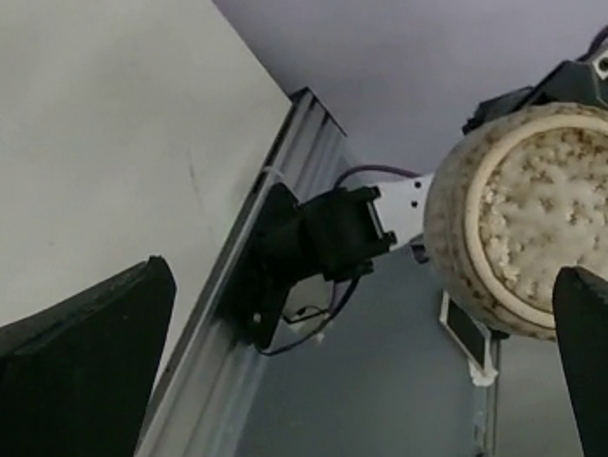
- Give the depth of the spot at (594,313) relative to the camera. Tell me briefly.
- Roughly 11.6 centimetres.
- depth from camera for the spot at (320,351)
Tell me briefly.
- Looks like 77.4 centimetres.
- Given the spot at (118,402) and the spot at (388,68), return the one closer to the camera. Tell me briefly.
- The spot at (118,402), I think.
- i need the depth for the spot at (157,336)
Tell me briefly.
- 14.7 centimetres or so.
- How far away from the viewer does the spot at (259,435) sit? Tell me briefly.
- That's 65.8 centimetres.
- How far from the camera would you say the spot at (112,261) is? Tell me briefly.
- Roughly 58.9 centimetres.
